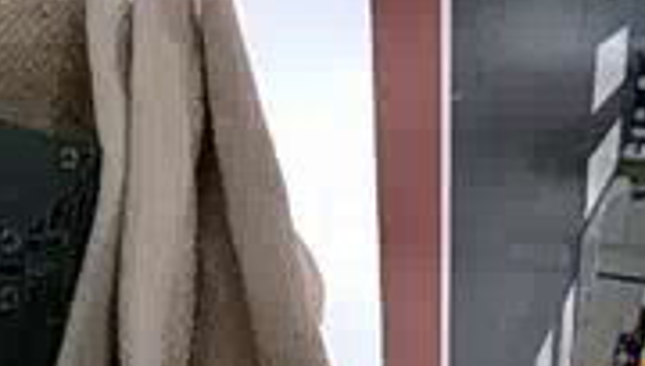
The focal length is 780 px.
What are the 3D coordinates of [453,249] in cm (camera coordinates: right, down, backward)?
(60.1, 30.5, -350.5)

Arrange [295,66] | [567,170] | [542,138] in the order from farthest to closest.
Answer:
[567,170], [542,138], [295,66]

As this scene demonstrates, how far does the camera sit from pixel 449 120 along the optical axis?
3.299m

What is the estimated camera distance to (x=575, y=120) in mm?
5712

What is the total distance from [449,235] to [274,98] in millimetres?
3156

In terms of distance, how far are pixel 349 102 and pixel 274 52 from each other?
79mm

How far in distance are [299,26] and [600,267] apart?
7.006 meters

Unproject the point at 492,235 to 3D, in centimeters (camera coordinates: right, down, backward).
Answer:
(89.8, 27.4, -401.7)

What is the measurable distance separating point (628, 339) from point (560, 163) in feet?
15.882

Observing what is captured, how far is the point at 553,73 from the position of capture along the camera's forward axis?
4.912 metres

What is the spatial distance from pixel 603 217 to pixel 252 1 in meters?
7.271

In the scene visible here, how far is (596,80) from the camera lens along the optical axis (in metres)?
6.352

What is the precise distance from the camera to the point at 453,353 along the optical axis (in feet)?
11.899

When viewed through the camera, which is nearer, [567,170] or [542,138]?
[542,138]

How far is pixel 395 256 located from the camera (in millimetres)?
2938

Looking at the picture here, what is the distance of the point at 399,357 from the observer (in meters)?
3.051

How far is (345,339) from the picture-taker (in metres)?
0.459

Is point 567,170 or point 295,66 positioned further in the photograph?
point 567,170

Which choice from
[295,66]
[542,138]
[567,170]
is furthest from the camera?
[567,170]

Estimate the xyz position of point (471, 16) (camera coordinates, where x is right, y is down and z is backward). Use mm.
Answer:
(649, -715, -3402)

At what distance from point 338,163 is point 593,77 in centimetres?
613.8

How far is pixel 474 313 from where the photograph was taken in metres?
3.886
